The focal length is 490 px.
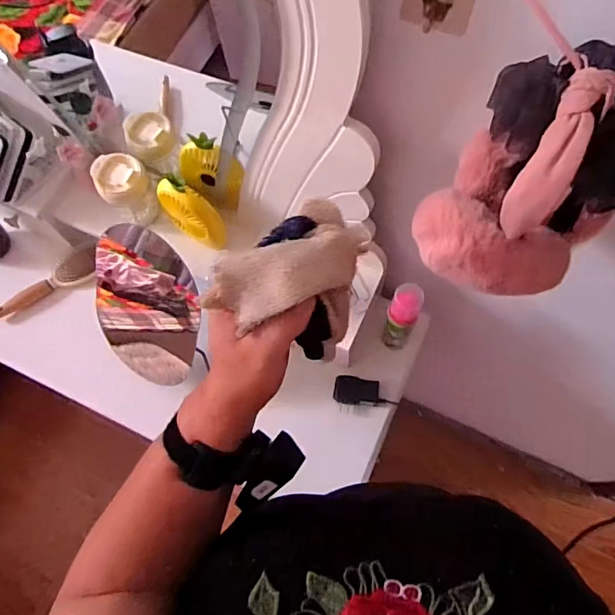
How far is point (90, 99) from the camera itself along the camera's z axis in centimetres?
72.2

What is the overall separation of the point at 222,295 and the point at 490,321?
72.9 cm

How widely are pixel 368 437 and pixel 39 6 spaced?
1.44 m

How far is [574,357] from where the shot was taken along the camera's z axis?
84.5cm

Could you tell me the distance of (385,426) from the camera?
2.468ft

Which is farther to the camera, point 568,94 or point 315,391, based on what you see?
point 315,391

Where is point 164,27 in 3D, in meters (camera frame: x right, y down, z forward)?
(-0.416, -0.812, 1.421)

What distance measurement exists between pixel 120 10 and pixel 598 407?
147.9cm

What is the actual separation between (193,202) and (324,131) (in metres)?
0.25

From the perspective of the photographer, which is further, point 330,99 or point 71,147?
point 71,147

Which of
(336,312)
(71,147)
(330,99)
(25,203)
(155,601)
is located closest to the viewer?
(336,312)

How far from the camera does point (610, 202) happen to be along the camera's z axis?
1.220 feet

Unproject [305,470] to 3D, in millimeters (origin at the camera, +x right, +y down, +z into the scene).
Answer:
(-3, 246, 738)

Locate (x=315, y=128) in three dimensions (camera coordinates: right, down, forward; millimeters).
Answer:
(8, -181, 496)

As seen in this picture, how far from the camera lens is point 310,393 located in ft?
2.50

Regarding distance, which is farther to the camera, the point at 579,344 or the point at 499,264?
the point at 579,344

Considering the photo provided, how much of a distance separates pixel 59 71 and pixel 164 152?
0.22m

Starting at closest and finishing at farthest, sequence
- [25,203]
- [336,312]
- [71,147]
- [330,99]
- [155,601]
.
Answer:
[336,312] < [155,601] < [330,99] < [71,147] < [25,203]

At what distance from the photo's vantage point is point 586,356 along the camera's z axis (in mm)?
828

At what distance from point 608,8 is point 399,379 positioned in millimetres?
538

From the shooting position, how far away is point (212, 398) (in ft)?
1.11

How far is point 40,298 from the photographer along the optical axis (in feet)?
2.77

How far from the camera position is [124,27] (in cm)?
131.9
